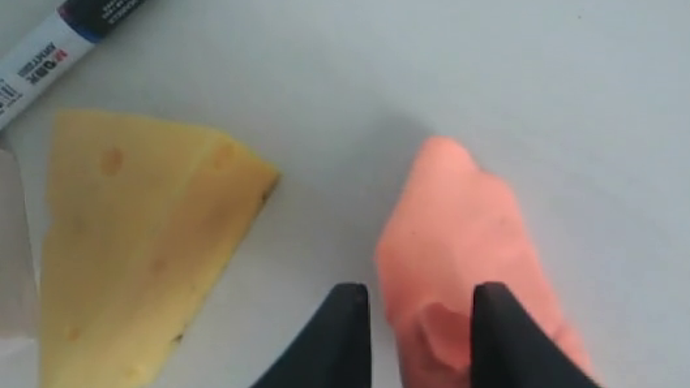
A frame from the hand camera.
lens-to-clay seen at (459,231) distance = 5.8 inches
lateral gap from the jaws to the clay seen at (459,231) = Right: 0.4 inches
